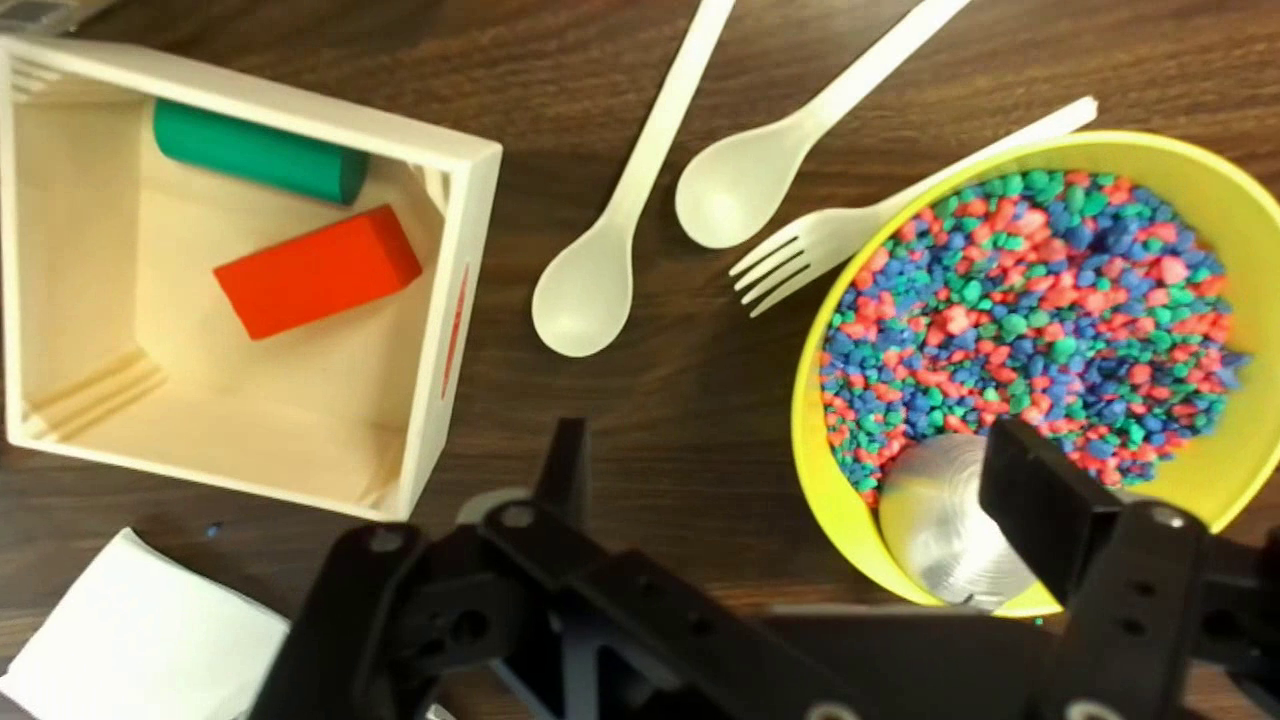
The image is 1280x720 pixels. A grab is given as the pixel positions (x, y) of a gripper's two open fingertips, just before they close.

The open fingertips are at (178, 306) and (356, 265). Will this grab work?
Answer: No

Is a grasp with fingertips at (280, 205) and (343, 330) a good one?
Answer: Yes

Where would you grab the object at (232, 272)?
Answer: [[301, 198], [364, 323]]

